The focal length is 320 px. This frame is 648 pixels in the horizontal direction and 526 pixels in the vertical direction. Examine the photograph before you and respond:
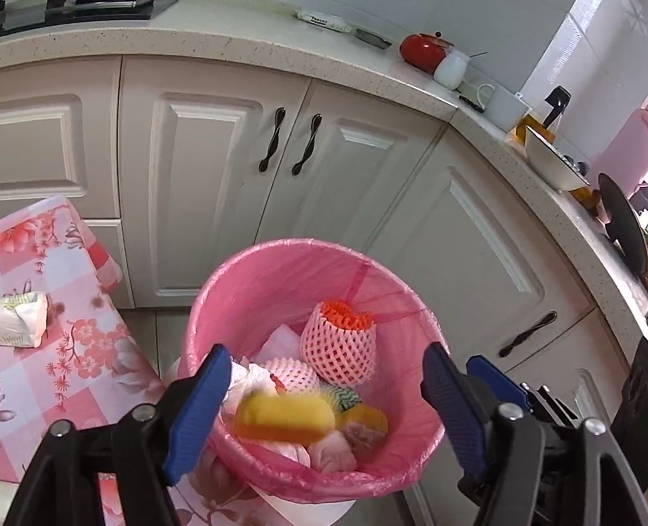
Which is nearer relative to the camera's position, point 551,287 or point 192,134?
point 551,287

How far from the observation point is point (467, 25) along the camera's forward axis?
707mm

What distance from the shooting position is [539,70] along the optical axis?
1.790ft

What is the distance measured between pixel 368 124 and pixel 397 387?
0.445 metres

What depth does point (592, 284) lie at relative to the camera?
0.312 m

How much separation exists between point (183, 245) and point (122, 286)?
0.711ft

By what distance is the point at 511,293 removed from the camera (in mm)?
461

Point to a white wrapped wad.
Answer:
[3, 325]

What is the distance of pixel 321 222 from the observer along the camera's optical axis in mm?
723

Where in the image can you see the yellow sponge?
(282, 418)

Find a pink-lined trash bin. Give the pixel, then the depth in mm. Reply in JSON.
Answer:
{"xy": [304, 250], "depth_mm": 318}

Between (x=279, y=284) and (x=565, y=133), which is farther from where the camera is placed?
(x=565, y=133)

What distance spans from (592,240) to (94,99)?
2.501ft

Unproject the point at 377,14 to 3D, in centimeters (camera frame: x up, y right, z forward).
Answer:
(83.0, 17.5, 81.1)

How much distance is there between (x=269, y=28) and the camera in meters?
0.445

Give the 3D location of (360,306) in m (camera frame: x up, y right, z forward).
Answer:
(-0.050, 0.042, 0.362)

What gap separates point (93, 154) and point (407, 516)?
1.149m

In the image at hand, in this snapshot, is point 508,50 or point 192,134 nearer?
point 192,134

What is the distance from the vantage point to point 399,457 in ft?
0.721

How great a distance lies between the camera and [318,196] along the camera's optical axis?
25.75 inches
